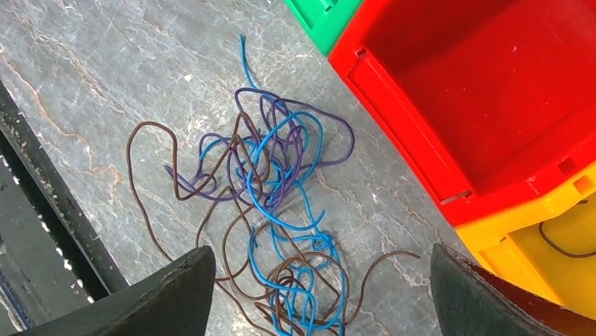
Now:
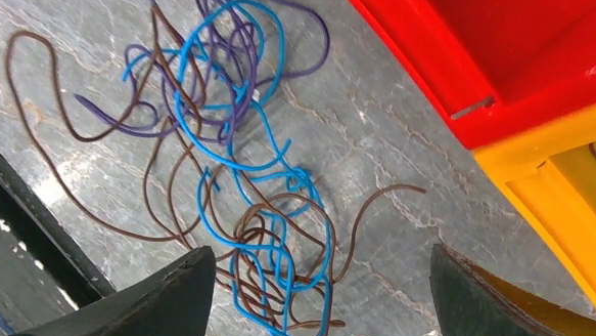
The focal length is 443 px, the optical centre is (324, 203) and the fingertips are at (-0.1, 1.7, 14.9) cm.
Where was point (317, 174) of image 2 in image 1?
[337, 240]
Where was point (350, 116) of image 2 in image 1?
[365, 197]
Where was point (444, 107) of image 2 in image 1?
[436, 195]
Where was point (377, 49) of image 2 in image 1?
[389, 150]
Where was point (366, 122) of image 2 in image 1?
[377, 202]
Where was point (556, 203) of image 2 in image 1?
[513, 267]
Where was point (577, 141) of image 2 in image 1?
[523, 224]
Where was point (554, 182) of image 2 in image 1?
[513, 253]
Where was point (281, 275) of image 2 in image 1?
[305, 315]
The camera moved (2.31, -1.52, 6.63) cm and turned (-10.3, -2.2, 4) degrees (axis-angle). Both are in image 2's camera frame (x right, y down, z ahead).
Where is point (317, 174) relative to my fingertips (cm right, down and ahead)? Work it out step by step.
Same point in image 1: (337, 240)
Lens distortion: small
Without the rotation = (337, 240) rotated by (10.3, 2.2, -4) degrees = (354, 159)
Shift in x = 354 - 317 = 37 px
Pixels from centre = 354 - 324 = 30 px
Depth = (focal length * move right - pixels from centre * move ahead) / shift = (443 * 2.31 - 30 * 6.63) / 37 = (1023.33 - 198.9) / 37 = 824.43 / 37 = 22.3 cm
Right of the camera = (x - centre x) * depth / focal length = (317 - 324) * 22.3 / 443 = -0.4 cm
Down from the camera = (y - centre y) * depth / focal length = (174 - 203) * 22.3 / 443 = -1.5 cm
From the fingertips = (right, down, depth) - fingertips = (-0.4, -1.5, 22.3) - (-0.1, 1.7, 14.9) = (-0.3, -3.2, 7.4) cm
Between the fingers? no
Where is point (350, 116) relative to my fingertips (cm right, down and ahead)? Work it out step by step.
Same point in image 1: (365, 197)
Lens distortion: small
Without the rotation = (365, 197) rotated by (10.3, 2.2, -4) degrees = (380, 113)
Shift in x = 380 - 350 = 30 px
Pixels from centre = 380 - 324 = 56 px
Depth = (focal length * move right - pixels from centre * move ahead) / shift = (443 * 2.31 - 56 * 6.63) / 30 = (1023.33 - 371.28) / 30 = 652.05 / 30 = 21.7 cm
Right of the camera = (x - centre x) * depth / focal length = (350 - 324) * 21.7 / 443 = 1.3 cm
Down from the camera = (y - centre y) * depth / focal length = (116 - 203) * 21.7 / 443 = -4.3 cm
From the fingertips = (right, down, depth) - fingertips = (1.3, -4.3, 21.7) - (-0.1, 1.7, 14.9) = (1.4, -6.0, 6.8) cm
Between the fingers? no
